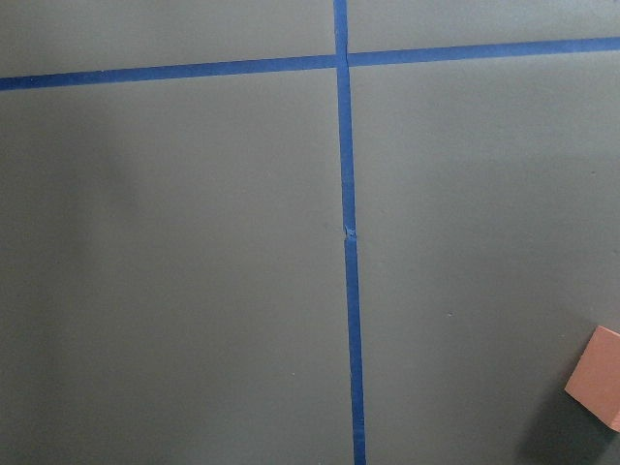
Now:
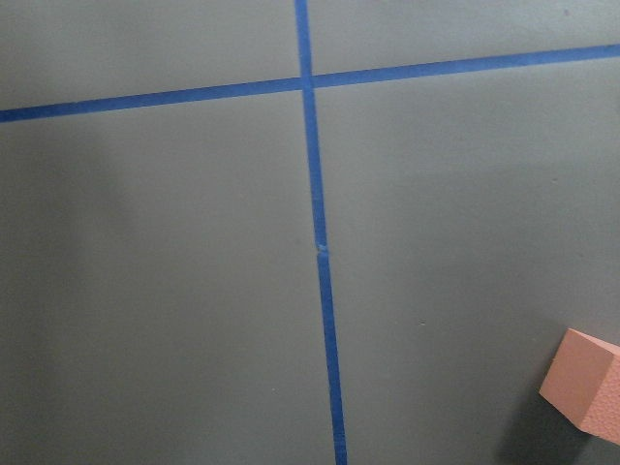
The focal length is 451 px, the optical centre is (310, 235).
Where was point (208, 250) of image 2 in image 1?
[233, 230]
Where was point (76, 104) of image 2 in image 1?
[102, 73]
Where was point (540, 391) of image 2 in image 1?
[566, 388]
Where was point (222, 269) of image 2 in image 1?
[246, 250]
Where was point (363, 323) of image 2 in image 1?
[388, 311]
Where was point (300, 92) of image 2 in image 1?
[335, 70]
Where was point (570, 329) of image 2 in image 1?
[599, 327]
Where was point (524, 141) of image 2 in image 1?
[564, 131]
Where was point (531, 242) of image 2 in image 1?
[565, 235]
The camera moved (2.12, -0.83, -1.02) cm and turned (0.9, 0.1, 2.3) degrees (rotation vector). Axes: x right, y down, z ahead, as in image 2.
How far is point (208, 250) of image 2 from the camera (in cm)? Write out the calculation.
Same point in image 1: (233, 230)
Lens distortion: small
With the camera's turn undone = (233, 230) rotated by (-0.9, -0.1, -2.3) degrees = (232, 240)
Shift in x = 232 - 208 = 24 px
Pixels from centre = 232 - 310 = -78 px
Depth = (focal length * move right - pixels from centre * move ahead) / shift = (451 * 2.12 - (-78) * (-1.02)) / 24 = (956.12 - 79.56) / 24 = 876.56 / 24 = 36.5 cm
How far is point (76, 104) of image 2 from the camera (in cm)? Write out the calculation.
Same point in image 1: (102, 73)
Lens distortion: small
With the camera's turn undone = (102, 73) rotated by (-0.9, -0.1, -2.3) degrees = (96, 89)
Shift in x = 96 - 76 = 20 px
Pixels from centre = 96 - 310 = -214 px
Depth = (focal length * move right - pixels from centre * move ahead) / shift = (451 * 2.12 - (-214) * (-1.02)) / 20 = (956.12 - 218.28) / 20 = 737.84 / 20 = 36.9 cm
